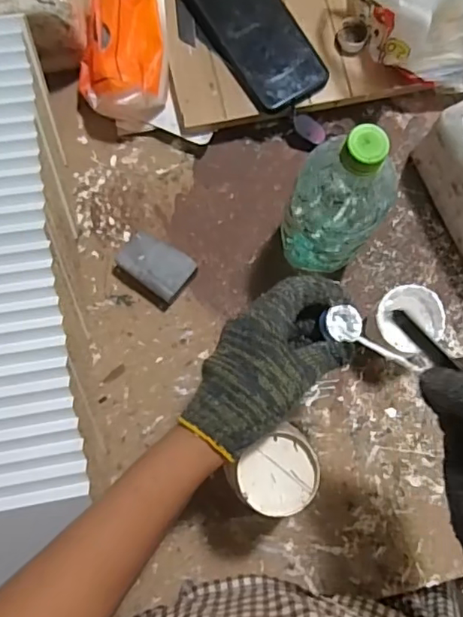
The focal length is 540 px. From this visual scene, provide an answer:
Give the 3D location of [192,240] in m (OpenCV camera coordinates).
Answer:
(-0.039, -0.069, 0.564)

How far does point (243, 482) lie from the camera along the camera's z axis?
0.403 m

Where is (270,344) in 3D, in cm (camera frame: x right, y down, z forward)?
(2.8, 2.6, 37.6)

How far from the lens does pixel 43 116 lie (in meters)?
0.522

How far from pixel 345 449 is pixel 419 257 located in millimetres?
215

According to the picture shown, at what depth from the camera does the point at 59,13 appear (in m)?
0.509

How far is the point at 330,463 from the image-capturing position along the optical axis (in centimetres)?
51.6

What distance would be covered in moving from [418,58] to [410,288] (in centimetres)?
24.4

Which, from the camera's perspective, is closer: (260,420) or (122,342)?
(260,420)

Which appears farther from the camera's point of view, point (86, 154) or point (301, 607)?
point (86, 154)

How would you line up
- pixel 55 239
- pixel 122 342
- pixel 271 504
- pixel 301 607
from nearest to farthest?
pixel 301 607
pixel 271 504
pixel 55 239
pixel 122 342

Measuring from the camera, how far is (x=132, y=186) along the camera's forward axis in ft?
1.886

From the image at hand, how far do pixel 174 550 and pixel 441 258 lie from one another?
1.301 feet

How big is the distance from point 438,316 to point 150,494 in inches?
11.75

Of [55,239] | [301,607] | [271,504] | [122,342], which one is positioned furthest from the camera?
[122,342]

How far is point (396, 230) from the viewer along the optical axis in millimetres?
566

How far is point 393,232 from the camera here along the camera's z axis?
565 millimetres

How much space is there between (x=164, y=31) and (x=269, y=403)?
40.3 cm

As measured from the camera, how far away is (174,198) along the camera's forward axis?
573 millimetres

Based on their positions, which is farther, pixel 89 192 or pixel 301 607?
pixel 89 192

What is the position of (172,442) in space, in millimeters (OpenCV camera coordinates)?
(-39, 92, 369)

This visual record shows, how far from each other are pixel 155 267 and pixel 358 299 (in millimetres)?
209

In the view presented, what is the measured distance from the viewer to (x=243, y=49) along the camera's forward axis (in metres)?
0.551
